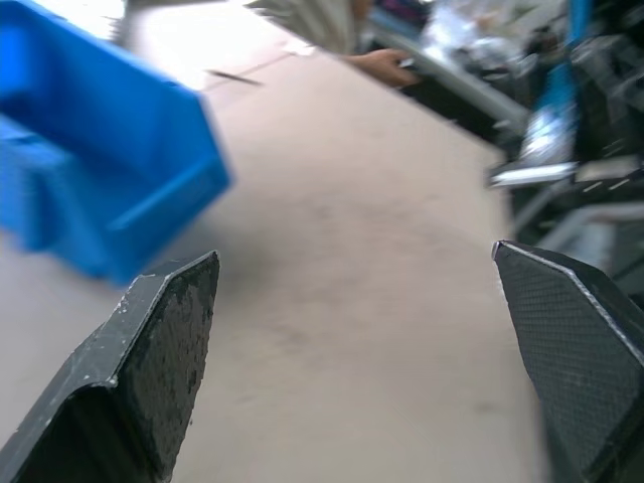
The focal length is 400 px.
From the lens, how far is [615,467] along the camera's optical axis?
0.061m

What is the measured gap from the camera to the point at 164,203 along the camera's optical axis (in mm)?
211

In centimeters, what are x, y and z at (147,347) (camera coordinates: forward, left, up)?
(6.3, 2.8, -1.7)

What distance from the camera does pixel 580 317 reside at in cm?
6.8

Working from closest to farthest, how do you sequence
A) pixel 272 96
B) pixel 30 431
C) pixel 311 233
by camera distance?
pixel 30 431 < pixel 311 233 < pixel 272 96

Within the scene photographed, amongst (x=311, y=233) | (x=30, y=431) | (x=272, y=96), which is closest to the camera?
(x=30, y=431)

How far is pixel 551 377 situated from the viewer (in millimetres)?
77

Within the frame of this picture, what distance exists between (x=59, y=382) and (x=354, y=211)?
305mm

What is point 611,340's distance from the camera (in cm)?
6.1

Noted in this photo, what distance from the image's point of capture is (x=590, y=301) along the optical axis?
0.067 metres

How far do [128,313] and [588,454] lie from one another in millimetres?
80

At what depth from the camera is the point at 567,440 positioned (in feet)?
0.234

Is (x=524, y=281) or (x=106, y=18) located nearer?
(x=524, y=281)

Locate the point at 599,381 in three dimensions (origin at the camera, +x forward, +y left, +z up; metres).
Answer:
(0.063, -0.045, -0.022)

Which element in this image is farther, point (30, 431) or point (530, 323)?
point (530, 323)

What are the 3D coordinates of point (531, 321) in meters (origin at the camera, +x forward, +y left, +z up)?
(0.084, -0.045, -0.017)

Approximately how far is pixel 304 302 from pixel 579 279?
0.639 feet

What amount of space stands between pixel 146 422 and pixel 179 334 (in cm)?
1.7

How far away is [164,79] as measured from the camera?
0.740ft

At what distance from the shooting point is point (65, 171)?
16.4cm

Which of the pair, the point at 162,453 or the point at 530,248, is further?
the point at 530,248
